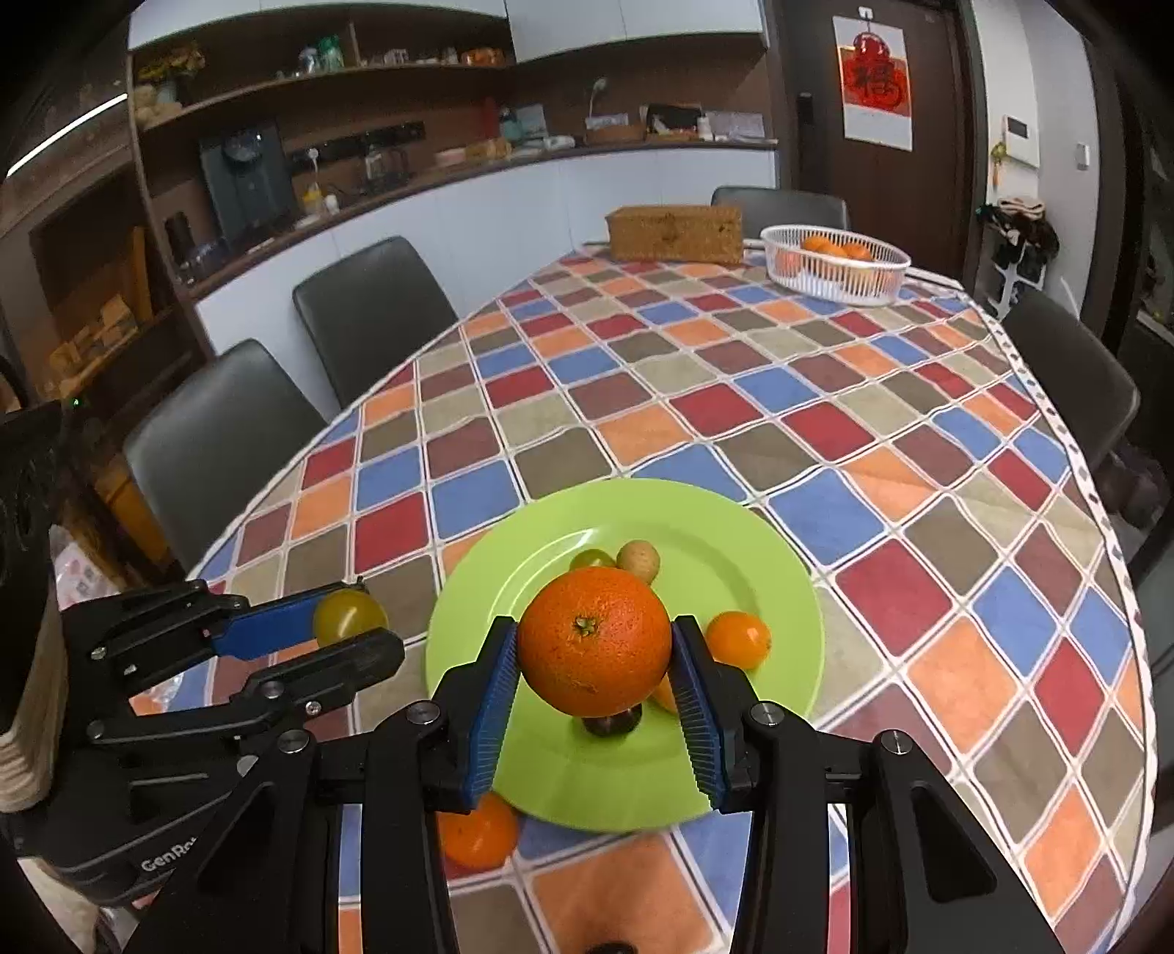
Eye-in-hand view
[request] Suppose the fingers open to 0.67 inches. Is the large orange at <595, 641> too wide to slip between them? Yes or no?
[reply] yes
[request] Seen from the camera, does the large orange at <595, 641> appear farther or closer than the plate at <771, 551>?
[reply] closer
